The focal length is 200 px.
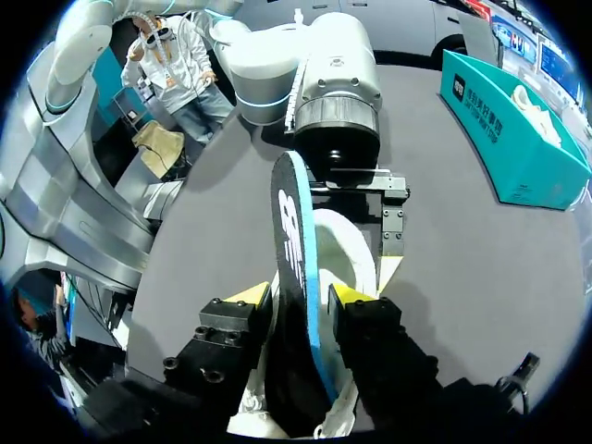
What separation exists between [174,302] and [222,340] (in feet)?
0.83

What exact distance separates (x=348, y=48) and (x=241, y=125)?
0.36 m

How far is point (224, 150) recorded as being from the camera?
41.1 cm

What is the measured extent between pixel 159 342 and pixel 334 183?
1.151 ft

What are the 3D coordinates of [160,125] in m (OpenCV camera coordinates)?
(-1.412, -0.889, 1.468)

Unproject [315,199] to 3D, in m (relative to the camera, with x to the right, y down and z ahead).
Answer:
(0.022, -0.019, 0.274)

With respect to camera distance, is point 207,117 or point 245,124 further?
point 207,117

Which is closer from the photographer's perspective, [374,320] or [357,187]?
[374,320]

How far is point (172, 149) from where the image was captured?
1459mm

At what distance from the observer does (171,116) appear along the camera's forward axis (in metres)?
1.00

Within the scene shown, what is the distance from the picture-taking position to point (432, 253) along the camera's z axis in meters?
0.19

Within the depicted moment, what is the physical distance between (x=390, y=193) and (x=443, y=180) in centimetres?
15.8

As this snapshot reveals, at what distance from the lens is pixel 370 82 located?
0.541 feet

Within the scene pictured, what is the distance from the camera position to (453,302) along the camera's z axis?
0.15 metres

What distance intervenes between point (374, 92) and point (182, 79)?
49.44 inches

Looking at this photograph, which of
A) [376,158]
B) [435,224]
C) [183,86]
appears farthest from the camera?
[183,86]

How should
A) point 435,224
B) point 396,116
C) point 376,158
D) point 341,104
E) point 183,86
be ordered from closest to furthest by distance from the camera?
point 341,104 < point 376,158 < point 435,224 < point 396,116 < point 183,86

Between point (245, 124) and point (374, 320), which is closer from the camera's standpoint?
point (374, 320)

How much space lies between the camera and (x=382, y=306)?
7.9cm

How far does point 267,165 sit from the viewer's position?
0.34m

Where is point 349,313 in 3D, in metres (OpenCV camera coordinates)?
(0.022, 0.045, 0.079)

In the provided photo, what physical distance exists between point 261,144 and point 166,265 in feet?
0.98

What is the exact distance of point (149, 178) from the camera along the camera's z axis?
905mm
